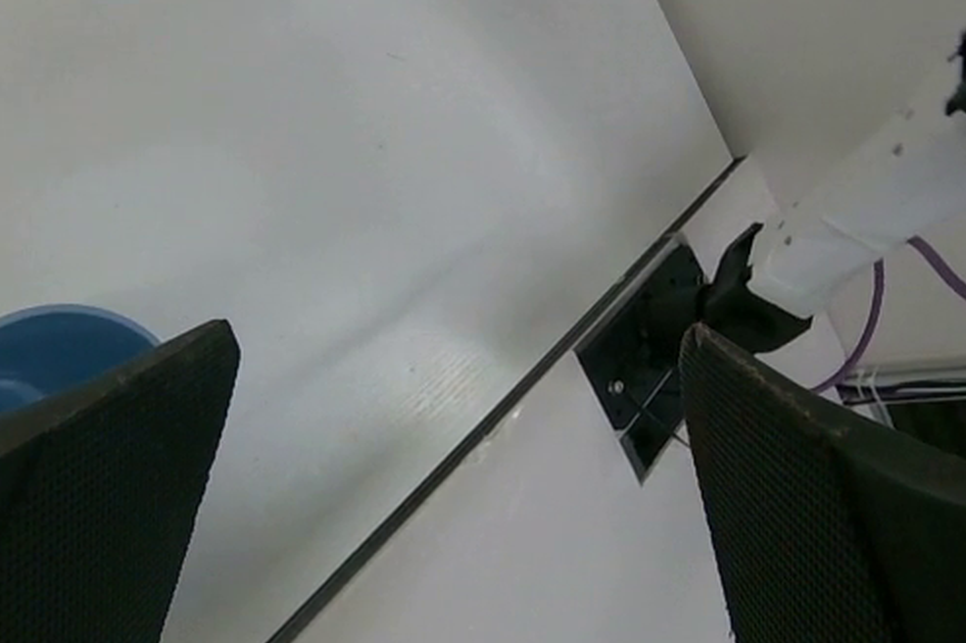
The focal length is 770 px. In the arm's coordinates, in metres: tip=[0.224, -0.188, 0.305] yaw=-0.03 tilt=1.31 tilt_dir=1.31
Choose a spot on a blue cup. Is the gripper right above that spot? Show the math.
Blue cup: at (34, 355)
Spot straight below the gripper: (74, 435)
Offset right in the image: about -0.036 m
Offset up in the image: about 0.020 m
Image right, in the arm's axes = (cos(yaw), sin(yaw)) = (cos(-0.03), sin(-0.03)) = (1.000, -0.030)
Image up, in the arm's axes = (-sin(yaw), cos(yaw)) = (0.030, 1.000)
Move = offset right * image right + offset up * image up = -0.036 * (1.000, -0.030) + 0.020 * (0.030, 1.000) = (-0.035, 0.021) m
Target = tip + move = (0.224, -0.188) + (-0.035, 0.021) = (0.189, -0.167) m
Distance to move = sqrt((-0.035)^2 + 0.021^2) = 0.041 m
Lined up (within 0.02 m)? 0.041 >= 0.02, so no
